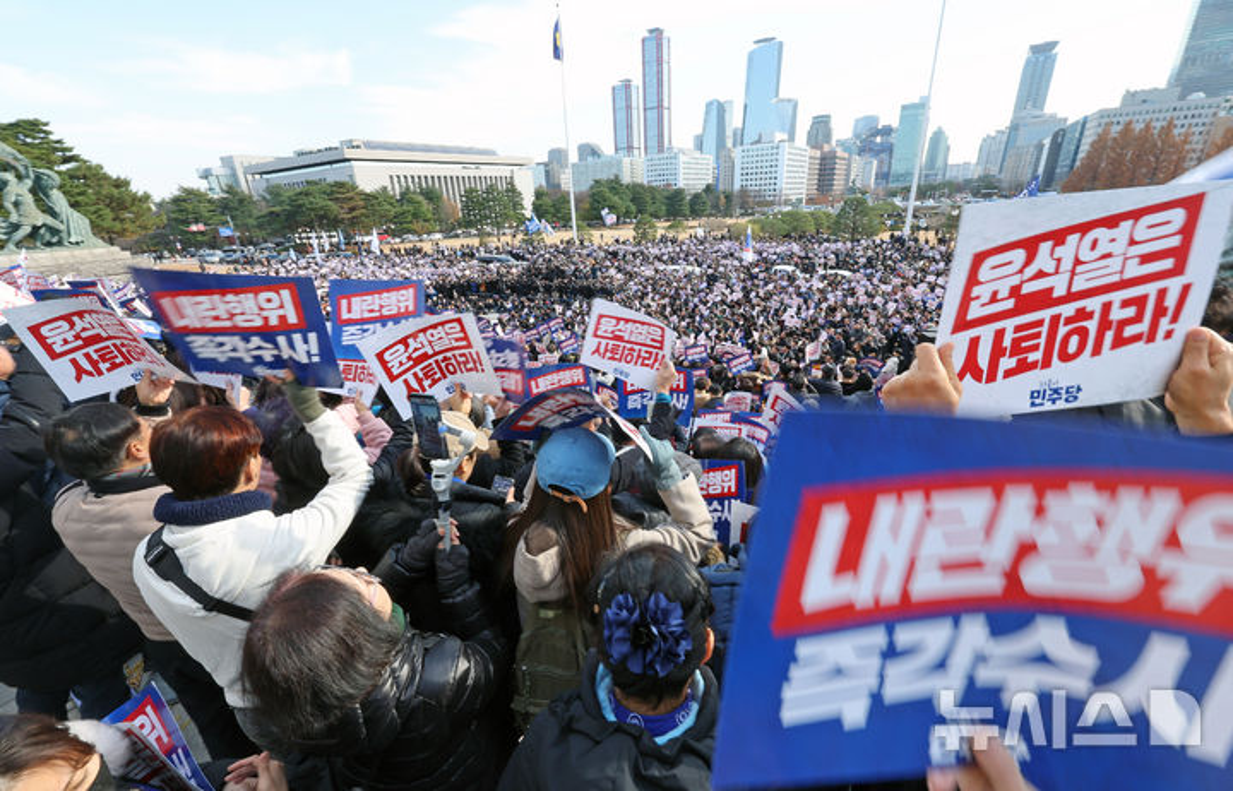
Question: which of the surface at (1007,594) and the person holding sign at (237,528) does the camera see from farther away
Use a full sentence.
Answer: Given the surface at (1007,594) and the person holding sign at (237,528), the farther one from the lens is the person holding sign at (237,528).

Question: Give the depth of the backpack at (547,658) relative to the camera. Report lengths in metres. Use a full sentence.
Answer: The backpack at (547,658) appears at a camera distance of 1.88 m.

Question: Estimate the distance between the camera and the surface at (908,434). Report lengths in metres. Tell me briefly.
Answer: The surface at (908,434) is at a depth of 0.92 m.

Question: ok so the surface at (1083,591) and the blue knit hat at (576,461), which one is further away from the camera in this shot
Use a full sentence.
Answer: Of the two, the surface at (1083,591) and the blue knit hat at (576,461), the farther is the blue knit hat at (576,461).

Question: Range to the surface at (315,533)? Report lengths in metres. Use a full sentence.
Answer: In this image, the depth of the surface at (315,533) is roughly 1.82 m.

